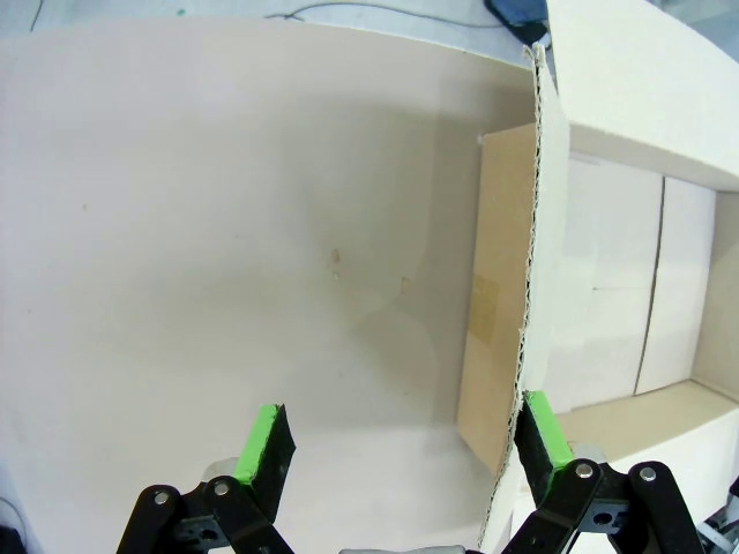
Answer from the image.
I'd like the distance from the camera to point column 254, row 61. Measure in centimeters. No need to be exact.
26 centimeters
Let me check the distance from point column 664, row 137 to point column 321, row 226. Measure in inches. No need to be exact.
10 inches
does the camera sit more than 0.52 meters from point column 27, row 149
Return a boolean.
false
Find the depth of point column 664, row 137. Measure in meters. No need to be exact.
0.24 meters
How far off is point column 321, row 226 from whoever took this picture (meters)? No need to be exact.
0.30 meters
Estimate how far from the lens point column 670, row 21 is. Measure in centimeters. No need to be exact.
24 centimeters
